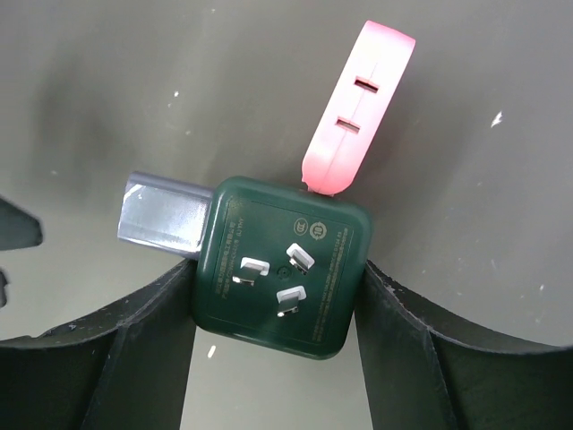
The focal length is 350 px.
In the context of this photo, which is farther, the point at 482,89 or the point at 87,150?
the point at 87,150

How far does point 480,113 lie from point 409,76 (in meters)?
0.035

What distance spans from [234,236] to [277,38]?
10.8cm

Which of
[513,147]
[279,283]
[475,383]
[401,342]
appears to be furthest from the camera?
[513,147]

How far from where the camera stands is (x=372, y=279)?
0.389 feet

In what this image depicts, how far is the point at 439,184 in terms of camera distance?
6.37 inches

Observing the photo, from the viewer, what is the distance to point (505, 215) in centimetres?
15.7

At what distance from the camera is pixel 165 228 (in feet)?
0.419

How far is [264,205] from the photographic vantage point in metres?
0.118

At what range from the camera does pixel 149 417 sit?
0.283 ft

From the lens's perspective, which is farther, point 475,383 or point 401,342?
point 401,342

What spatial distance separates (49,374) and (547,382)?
2.66 inches

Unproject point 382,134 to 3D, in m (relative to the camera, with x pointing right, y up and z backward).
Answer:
(0.045, 0.039, -0.165)

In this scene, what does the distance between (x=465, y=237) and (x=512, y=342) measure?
10.4 centimetres

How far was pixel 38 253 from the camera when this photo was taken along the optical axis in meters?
0.218

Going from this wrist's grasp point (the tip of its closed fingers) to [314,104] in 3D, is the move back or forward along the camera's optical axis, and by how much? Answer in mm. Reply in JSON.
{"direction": "forward", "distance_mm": 21}

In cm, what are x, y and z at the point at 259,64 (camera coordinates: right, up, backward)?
(-1.4, 7.6, -17.4)

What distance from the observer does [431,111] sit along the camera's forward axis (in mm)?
159

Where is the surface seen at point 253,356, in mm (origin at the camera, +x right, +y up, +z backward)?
(-18, -76, -193)

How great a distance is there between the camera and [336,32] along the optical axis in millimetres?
164

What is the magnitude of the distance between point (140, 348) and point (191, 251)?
0.166 feet

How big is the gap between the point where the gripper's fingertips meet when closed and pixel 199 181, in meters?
0.070

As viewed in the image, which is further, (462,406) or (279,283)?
(279,283)

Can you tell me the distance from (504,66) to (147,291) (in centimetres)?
16.8

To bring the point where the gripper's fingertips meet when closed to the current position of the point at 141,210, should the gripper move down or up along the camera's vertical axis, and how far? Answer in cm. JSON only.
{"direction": "up", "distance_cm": 2.3}

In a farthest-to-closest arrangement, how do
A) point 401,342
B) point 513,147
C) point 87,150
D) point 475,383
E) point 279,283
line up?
point 87,150 → point 513,147 → point 279,283 → point 401,342 → point 475,383

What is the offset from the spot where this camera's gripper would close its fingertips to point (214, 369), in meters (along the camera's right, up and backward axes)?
(-0.037, -0.066, -0.050)
